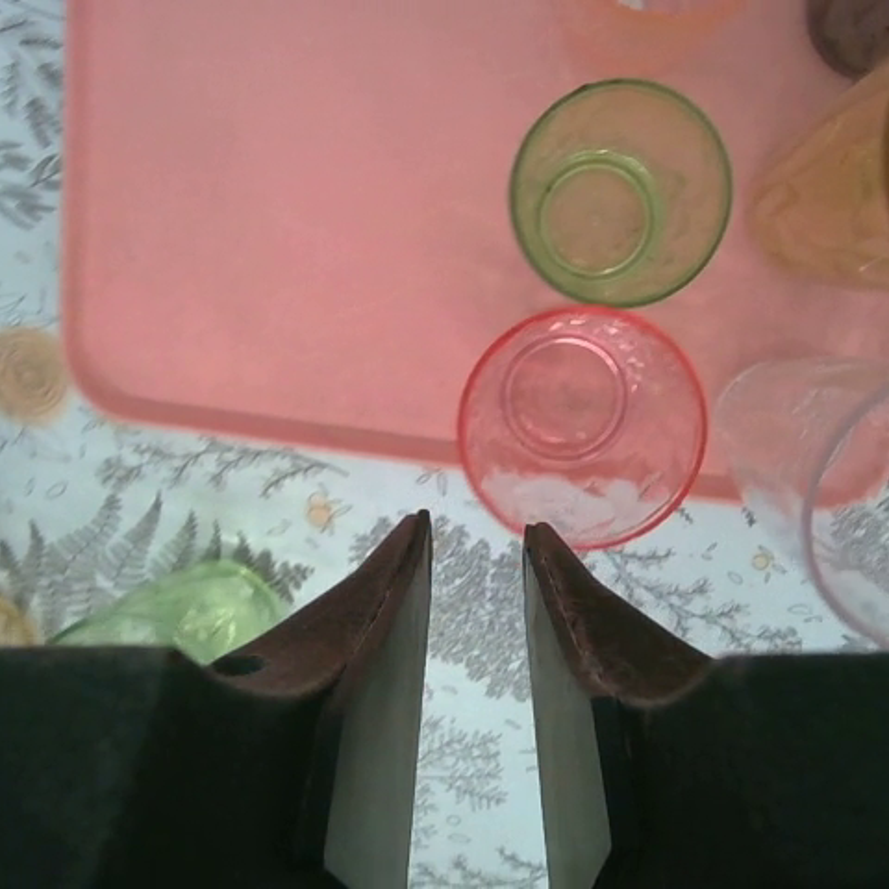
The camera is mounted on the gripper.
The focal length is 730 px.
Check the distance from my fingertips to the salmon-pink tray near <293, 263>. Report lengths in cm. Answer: The separation between the fingertips and the salmon-pink tray near <293, 263> measures 21.8 cm.
